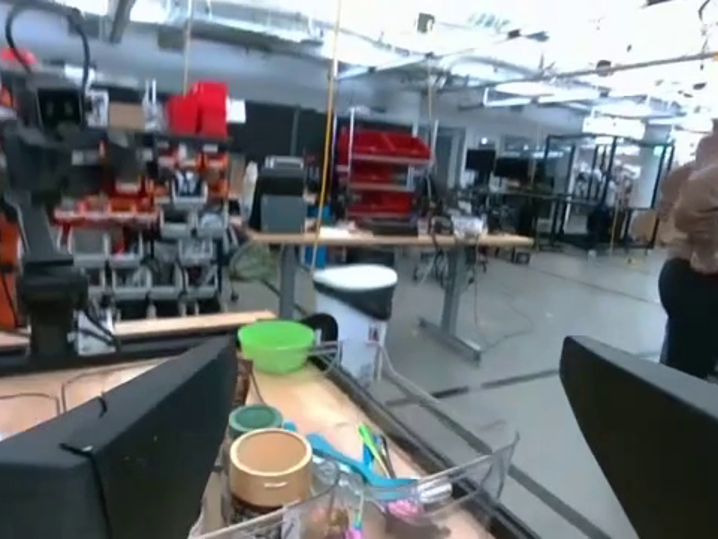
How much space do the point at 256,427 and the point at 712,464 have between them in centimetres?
35.3

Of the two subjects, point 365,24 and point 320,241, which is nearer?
point 320,241

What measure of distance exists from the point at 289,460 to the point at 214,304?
2.24m

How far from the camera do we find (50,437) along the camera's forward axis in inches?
2.36

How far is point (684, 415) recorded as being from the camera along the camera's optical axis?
0.238 ft

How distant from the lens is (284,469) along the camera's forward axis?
0.33 meters

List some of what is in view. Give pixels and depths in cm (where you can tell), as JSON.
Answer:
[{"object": "cup", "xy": [268, 464], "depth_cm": 33.4}, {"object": "person", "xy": [715, 238]}]

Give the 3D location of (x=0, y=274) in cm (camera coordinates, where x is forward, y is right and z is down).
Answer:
(231.8, -175.6, 2.6)

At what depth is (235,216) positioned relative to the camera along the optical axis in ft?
8.27

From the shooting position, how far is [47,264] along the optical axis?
0.65 meters

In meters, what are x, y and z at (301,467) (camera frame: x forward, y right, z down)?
(0.328, -0.040, 0.135)

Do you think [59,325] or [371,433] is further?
[59,325]

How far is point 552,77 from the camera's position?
17.298 ft

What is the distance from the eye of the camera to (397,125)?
17.728 ft

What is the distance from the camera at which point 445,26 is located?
15.537 ft

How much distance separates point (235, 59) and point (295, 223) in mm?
3236

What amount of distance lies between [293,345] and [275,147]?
461.2 centimetres

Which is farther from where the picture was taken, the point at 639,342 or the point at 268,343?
the point at 639,342
